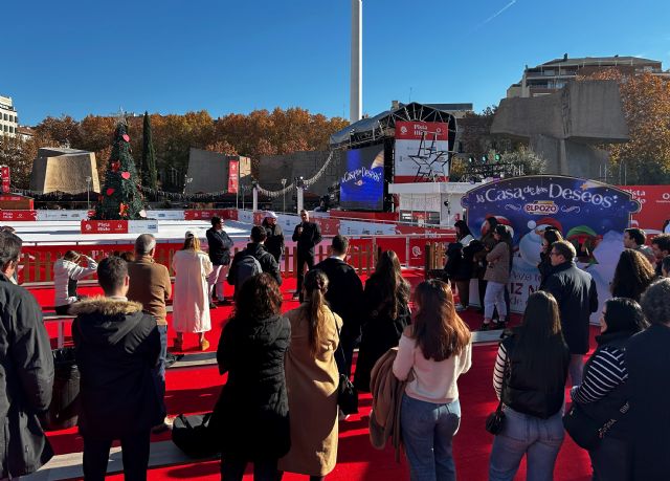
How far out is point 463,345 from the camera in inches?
116

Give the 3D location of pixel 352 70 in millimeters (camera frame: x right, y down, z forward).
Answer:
(2201, -21606, 64062)

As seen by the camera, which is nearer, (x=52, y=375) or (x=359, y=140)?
(x=52, y=375)

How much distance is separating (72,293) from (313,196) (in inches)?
1849

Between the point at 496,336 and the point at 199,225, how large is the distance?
28.2m

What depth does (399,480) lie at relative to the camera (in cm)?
377

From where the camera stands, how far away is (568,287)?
181 inches

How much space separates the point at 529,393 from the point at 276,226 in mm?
6851

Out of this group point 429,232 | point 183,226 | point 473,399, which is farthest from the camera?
point 183,226

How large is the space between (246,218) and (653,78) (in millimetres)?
44059

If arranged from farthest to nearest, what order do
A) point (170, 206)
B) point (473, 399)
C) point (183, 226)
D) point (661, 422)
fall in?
1. point (170, 206)
2. point (183, 226)
3. point (473, 399)
4. point (661, 422)

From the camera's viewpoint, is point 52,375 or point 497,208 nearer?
point 52,375

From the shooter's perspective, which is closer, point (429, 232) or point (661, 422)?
point (661, 422)

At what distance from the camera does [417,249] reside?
14.9 metres

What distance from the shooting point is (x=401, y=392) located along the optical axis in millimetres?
3051

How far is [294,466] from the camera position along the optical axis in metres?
3.10

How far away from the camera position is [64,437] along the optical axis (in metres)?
4.47

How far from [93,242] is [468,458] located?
13.4m

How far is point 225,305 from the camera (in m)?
9.69

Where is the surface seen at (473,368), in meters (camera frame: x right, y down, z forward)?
(1.74, 1.60, 6.31)

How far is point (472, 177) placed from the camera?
77.6 ft

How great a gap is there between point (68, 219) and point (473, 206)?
122 ft

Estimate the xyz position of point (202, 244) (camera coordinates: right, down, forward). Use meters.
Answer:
(-3.85, 0.12, 14.60)
